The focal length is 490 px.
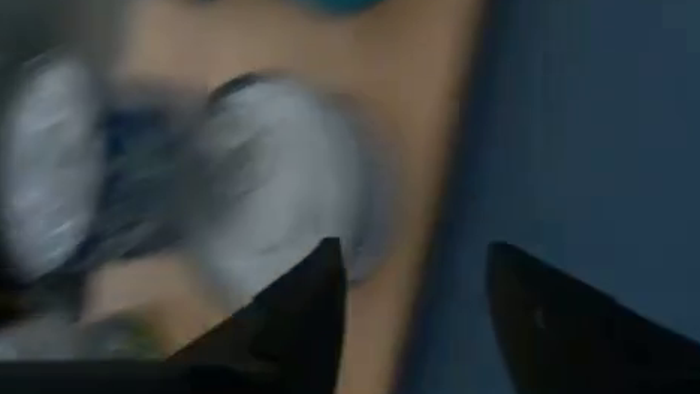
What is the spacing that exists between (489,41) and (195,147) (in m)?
0.13

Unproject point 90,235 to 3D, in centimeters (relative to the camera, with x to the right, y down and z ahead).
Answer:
(-9.4, 1.4, 18.0)

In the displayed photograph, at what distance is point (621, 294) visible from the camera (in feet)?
0.57

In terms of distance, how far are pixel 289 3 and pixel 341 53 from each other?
1.46 inches

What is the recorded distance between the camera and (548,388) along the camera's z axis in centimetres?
7.7

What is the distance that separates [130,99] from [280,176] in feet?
0.23

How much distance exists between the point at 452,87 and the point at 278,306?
114 millimetres

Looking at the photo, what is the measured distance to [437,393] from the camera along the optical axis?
21.8 centimetres

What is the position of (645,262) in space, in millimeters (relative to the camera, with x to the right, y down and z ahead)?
(107, 24, 168)

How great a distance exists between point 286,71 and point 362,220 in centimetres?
8.1

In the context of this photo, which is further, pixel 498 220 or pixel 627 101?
pixel 498 220

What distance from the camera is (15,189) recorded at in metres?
0.21

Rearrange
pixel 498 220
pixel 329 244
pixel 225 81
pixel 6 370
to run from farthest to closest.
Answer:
pixel 225 81
pixel 498 220
pixel 329 244
pixel 6 370

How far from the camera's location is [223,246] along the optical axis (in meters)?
0.18

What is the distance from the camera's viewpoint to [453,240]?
0.693ft

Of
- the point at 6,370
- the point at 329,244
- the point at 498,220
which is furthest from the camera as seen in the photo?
the point at 498,220

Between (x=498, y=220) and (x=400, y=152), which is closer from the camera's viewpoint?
(x=400, y=152)

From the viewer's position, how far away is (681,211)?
16.1 centimetres

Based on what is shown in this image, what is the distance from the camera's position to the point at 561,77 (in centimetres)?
18.3

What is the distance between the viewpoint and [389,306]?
0.591 feet

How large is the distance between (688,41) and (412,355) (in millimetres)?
169

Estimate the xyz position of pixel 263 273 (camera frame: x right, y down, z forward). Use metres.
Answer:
(-0.030, 0.026, 0.171)

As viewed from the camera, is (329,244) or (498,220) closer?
(329,244)
